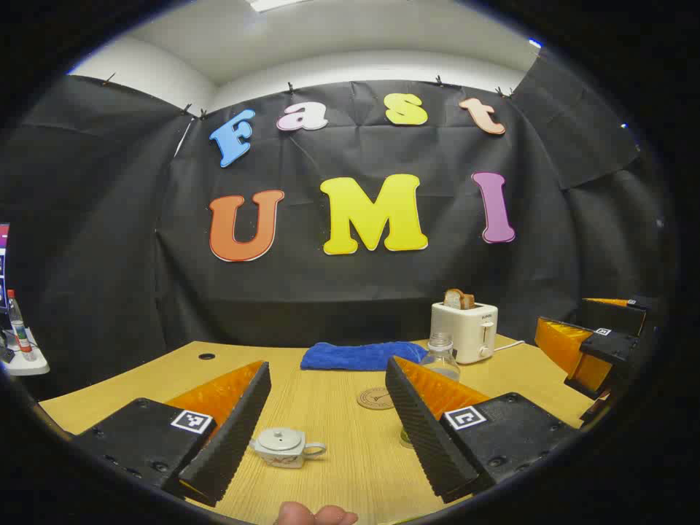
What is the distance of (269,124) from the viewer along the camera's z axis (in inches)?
32.27

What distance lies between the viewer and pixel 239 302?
0.70 meters

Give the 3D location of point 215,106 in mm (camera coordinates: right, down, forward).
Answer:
(-739, -1049, 883)

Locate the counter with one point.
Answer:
[340,475]

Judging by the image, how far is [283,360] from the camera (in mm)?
568

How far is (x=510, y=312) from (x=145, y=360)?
135.5 centimetres

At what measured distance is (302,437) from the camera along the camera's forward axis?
9.05 inches

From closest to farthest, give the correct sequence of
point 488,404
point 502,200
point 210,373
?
point 488,404, point 210,373, point 502,200

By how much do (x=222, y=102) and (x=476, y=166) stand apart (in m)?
1.36

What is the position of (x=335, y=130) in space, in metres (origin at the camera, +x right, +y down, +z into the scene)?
(-0.041, -0.594, 0.784)

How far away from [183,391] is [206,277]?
1.654 ft

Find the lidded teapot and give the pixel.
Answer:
[286, 447]

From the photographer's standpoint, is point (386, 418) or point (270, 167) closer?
point (386, 418)

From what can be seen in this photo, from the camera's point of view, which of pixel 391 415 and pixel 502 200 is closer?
pixel 391 415

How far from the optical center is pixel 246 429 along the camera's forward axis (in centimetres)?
7.6

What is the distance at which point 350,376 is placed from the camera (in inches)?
18.62

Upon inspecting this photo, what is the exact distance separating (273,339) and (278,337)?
0.074ft

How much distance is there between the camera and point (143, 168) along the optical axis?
0.62 meters

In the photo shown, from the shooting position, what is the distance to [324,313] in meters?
0.69
